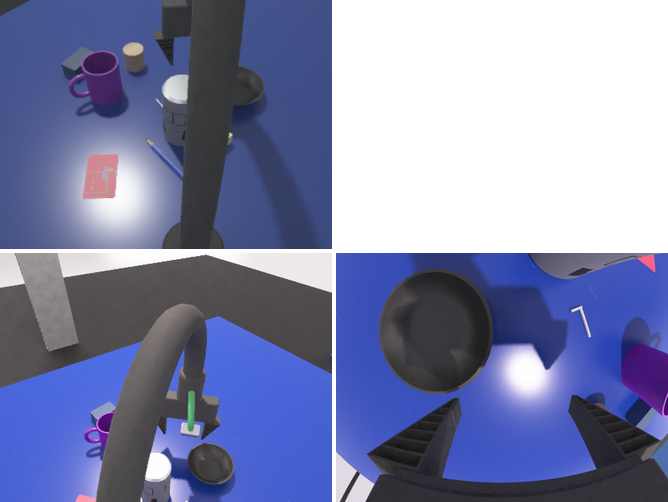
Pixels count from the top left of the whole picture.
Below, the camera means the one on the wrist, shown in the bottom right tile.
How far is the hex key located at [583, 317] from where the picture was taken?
~0.133 metres

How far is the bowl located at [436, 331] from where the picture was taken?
~0.135 metres

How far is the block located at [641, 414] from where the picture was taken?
~0.170 metres

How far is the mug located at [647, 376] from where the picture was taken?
~0.114 metres

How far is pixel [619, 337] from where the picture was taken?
~0.144 metres

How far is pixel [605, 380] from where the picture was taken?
~0.167 metres

